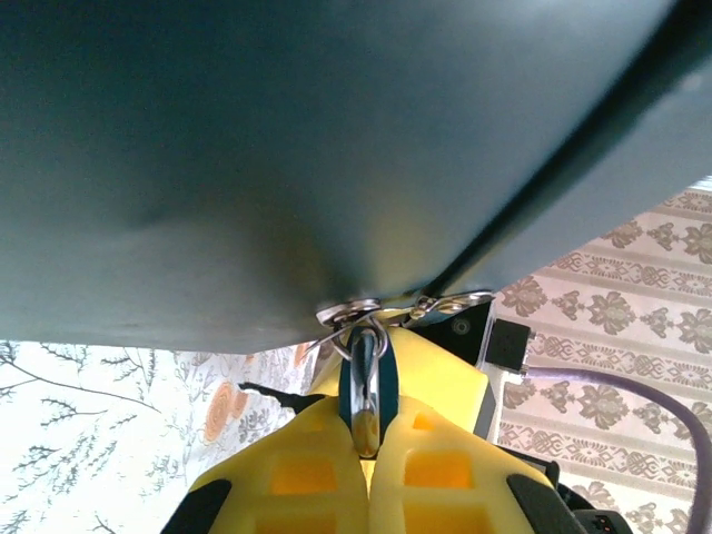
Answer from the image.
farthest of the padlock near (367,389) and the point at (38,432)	The point at (38,432)
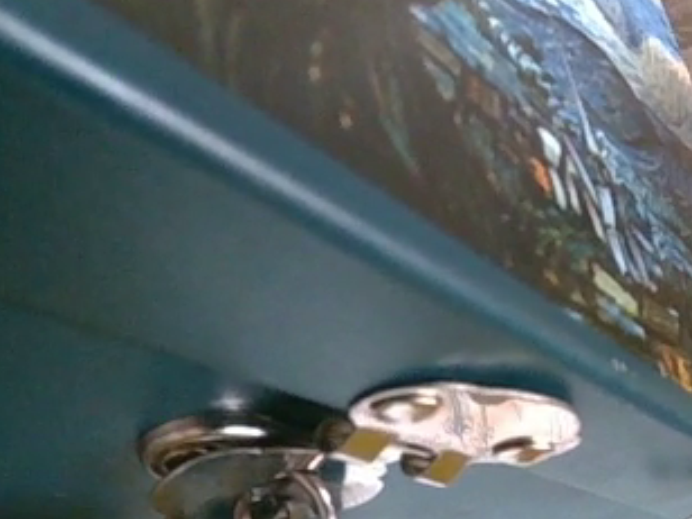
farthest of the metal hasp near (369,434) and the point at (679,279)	The point at (679,279)
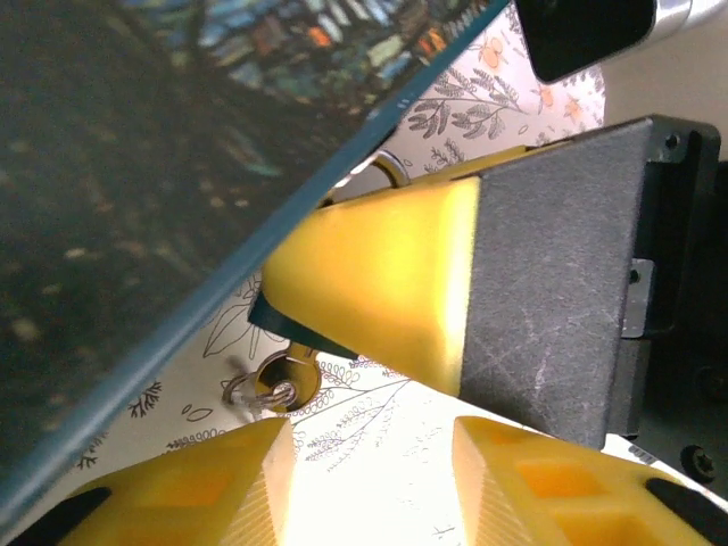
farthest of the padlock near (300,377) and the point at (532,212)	The padlock near (300,377)
